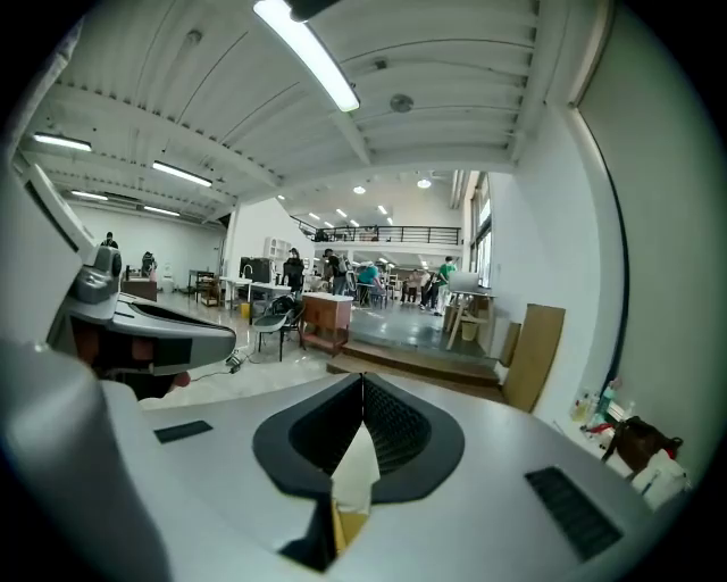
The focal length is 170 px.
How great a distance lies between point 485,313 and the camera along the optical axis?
7.810 feet

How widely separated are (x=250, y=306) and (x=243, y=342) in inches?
47.96

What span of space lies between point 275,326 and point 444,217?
622.4cm

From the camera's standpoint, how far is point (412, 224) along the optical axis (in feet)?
19.26

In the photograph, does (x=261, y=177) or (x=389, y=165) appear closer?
(x=389, y=165)

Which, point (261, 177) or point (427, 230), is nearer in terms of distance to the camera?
point (261, 177)

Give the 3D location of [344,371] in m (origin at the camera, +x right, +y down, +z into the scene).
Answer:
(-0.173, 0.849, 1.680)

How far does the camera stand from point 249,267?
366.0 centimetres

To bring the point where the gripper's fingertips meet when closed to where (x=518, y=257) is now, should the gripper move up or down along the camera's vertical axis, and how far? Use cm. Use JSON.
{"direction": "up", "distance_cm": 44.4}

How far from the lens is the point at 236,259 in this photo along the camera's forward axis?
393.5 centimetres

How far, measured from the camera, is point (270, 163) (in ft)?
7.70

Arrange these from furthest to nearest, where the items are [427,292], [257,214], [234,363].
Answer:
[427,292] → [257,214] → [234,363]

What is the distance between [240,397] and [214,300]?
3.92m

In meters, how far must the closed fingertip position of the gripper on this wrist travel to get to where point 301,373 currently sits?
1.87

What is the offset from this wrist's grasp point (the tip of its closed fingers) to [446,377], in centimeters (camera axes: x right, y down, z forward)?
(91.6, 88.5, 148.5)

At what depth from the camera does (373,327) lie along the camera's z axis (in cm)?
274.4

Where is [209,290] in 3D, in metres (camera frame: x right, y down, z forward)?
(-4.190, 0.022, 3.821)

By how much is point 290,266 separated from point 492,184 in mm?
4730

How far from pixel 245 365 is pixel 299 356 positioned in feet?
2.15

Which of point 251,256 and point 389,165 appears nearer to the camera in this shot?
point 389,165

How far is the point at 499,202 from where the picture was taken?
2196mm

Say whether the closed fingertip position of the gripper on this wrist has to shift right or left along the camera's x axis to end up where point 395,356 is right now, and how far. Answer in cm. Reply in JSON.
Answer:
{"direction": "right", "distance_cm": 41.0}

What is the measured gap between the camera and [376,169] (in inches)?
83.69

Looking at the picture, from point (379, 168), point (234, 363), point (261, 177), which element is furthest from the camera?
point (261, 177)

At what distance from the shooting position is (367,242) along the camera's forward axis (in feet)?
20.00

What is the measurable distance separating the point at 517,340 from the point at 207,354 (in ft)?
7.44

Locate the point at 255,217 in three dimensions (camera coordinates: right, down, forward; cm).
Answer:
(-305.9, -207.2, 426.0)
